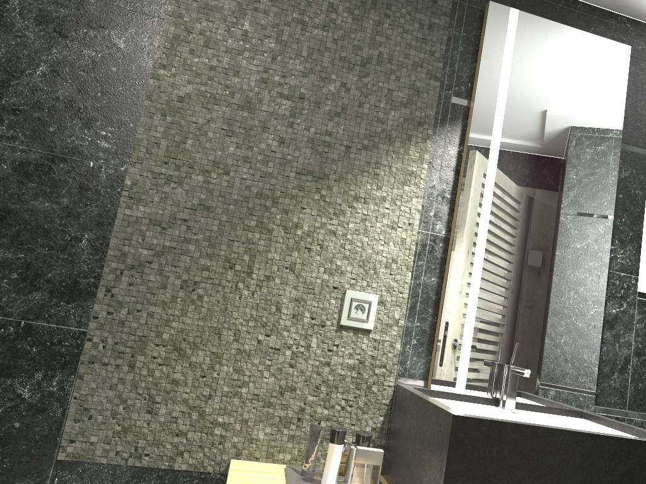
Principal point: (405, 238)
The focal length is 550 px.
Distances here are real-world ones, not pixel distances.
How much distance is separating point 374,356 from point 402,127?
881mm

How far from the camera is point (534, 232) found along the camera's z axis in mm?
2193

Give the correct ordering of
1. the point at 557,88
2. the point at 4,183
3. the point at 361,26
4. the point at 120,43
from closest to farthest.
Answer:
the point at 4,183
the point at 120,43
the point at 361,26
the point at 557,88

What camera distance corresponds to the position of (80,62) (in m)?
1.89

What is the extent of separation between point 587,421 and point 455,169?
109 cm

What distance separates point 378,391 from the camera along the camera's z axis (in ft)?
6.57

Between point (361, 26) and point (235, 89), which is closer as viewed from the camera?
point (235, 89)

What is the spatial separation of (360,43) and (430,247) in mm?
844

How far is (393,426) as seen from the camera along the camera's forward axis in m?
1.94

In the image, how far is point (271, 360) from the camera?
1923 mm

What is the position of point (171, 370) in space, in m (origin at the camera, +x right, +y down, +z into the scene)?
(-0.78, 0.44, 1.84)

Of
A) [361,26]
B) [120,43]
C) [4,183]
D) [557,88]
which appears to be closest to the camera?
[4,183]

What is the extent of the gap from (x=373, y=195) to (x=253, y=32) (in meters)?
0.75

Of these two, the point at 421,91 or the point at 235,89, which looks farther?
the point at 421,91

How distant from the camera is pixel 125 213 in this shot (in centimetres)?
186

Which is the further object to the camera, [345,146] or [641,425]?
[641,425]

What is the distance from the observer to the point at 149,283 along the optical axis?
1.85 meters

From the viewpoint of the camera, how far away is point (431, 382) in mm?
2016

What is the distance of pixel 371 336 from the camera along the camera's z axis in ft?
6.62

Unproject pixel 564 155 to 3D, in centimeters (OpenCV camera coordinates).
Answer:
(65, -34, 227)

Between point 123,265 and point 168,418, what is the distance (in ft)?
1.73

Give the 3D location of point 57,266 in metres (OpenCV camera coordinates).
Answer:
(-1.13, 0.09, 1.79)

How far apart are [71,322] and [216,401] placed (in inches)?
20.8
